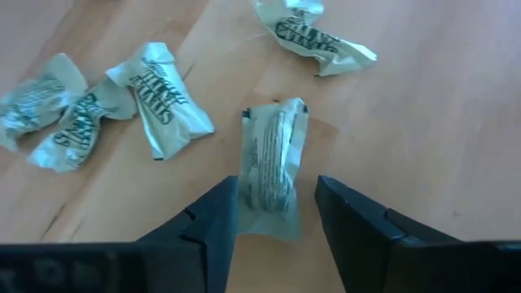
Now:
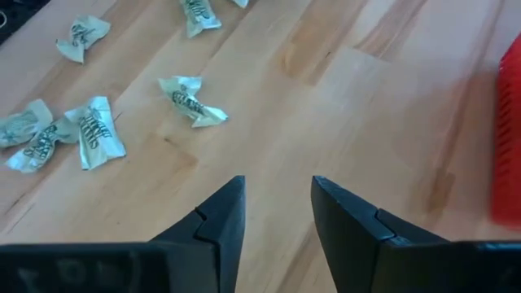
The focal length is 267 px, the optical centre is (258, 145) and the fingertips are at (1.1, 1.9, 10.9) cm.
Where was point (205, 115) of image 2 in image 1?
[343, 54]
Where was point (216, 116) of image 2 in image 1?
[363, 55]
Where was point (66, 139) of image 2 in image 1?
[115, 114]
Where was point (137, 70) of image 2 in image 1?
[203, 0]
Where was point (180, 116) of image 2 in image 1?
[292, 62]
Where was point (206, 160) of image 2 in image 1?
[351, 128]
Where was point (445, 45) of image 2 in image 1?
out of view
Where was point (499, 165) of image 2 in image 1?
out of view
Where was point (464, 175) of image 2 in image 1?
out of view
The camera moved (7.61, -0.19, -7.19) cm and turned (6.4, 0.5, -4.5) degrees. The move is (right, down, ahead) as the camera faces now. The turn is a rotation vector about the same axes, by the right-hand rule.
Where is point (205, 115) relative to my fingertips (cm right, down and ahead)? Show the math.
Match in image 1: (343, 54)
Lens distortion: small
Without the rotation = (343, 54) rotated by (-6.4, -0.5, 4.5) degrees = (343, 93)
Disparity in x = 343 − 205 = 138 px
Pixels from centre = 343 − 258 = 85 px
Depth = (focal length × move right − pixels from centre × move ahead) / disparity = (267 × 7.61 − 85 × (-7.19)) / 138 = (2031.87 − (-611.15)) / 138 = 2643.02 / 138 = 19.2 cm
Right of the camera = (x − centre x) × depth / focal length = (205 − 258) × 19.2 / 267 = -3.8 cm
Down from the camera = (y − centre y) × depth / focal length = (115 − 145) × 19.2 / 267 = -2.2 cm
Offset = (right, down, depth) − fingertips = (-3.8, -2.2, 19.2) − (1.1, 1.9, 10.9) = (-4.9, -4.1, 8.3) cm
Between the fingers? no
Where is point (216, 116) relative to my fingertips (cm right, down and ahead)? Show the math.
Match in image 1: (363, 55)
Lens distortion: small
Without the rotation = (363, 55) rotated by (-6.4, -0.5, 4.5) degrees = (363, 95)
Disparity in x = 363 − 216 = 147 px
Pixels from centre = 363 − 258 = 105 px
Depth = (focal length × move right − pixels from centre × move ahead) / disparity = (267 × 7.61 − 105 × (-7.19)) / 147 = (2031.87 − (-754.95)) / 147 = 2786.82 / 147 = 19.0 cm
Right of the camera = (x − centre x) × depth / focal length = (216 − 258) × 19.0 / 267 = -3.0 cm
Down from the camera = (y − centre y) × depth / focal length = (116 − 145) × 19.0 / 267 = -2.1 cm
Offset = (right, down, depth) − fingertips = (-3.0, -2.1, 19.0) − (1.1, 1.9, 10.9) = (-4.1, -4.0, 8.1) cm
Between the fingers? no
